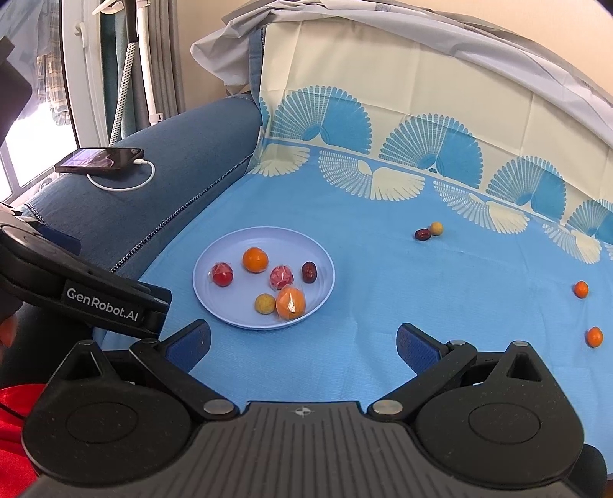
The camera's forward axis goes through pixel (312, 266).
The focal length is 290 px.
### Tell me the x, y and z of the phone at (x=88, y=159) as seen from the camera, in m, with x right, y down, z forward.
[-0.349, -0.157, 0.345]

